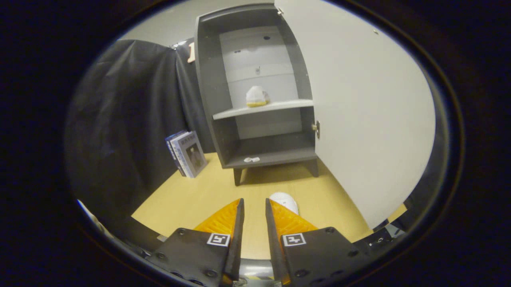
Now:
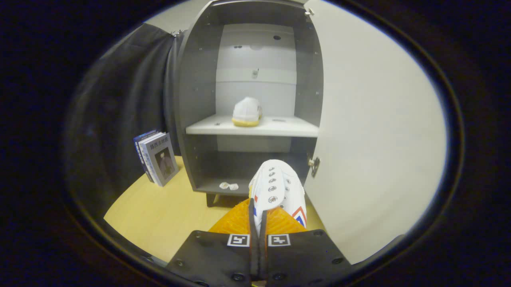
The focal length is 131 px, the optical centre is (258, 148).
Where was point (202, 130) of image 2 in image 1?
[225, 115]
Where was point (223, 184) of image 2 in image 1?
[247, 159]
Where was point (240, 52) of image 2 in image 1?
[241, 55]
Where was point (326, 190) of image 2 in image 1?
[330, 147]
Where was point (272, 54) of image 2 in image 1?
[267, 52]
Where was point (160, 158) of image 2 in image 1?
[190, 152]
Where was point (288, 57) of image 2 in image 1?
[281, 52]
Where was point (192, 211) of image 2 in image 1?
[222, 191]
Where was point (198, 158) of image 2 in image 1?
[224, 141]
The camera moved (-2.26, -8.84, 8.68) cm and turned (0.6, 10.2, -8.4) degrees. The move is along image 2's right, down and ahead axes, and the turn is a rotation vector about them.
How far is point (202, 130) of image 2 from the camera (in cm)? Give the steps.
Same point in image 1: (225, 115)
Lens distortion: too large to triangulate
Depth ≈ 27.7 cm
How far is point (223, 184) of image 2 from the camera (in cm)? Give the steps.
Same point in image 1: (247, 159)
Lens distortion: too large to triangulate
Depth ≈ 37.8 cm
